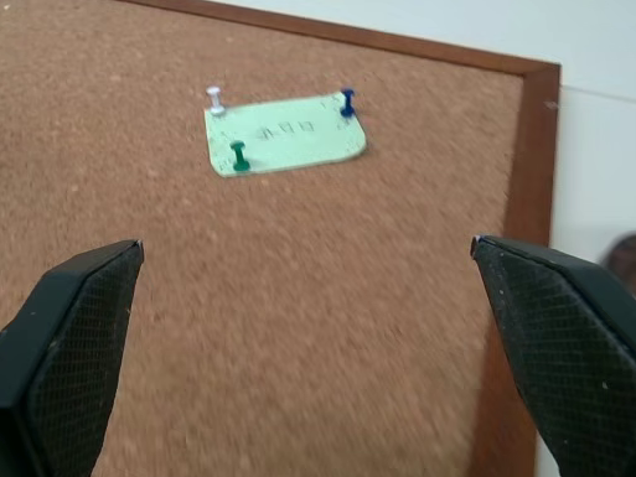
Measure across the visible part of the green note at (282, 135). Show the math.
Physical span ≈ 7.5 cm
Edges: (208, 145), (359, 125)
Apparent span = √((359 - 208)² + (145 - 125)²) = 152 px
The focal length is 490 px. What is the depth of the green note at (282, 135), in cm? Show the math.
Depth = focal length × physical span / apparent span = 490 × 7.5 / 152 = 24.2 cm
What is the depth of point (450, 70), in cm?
27.2
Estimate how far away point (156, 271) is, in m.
0.19
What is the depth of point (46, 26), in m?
0.32
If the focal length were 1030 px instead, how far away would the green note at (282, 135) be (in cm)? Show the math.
Depth = focal length × physical span / apparent span = 1030 × 7.5 / 152 = 50.8 cm
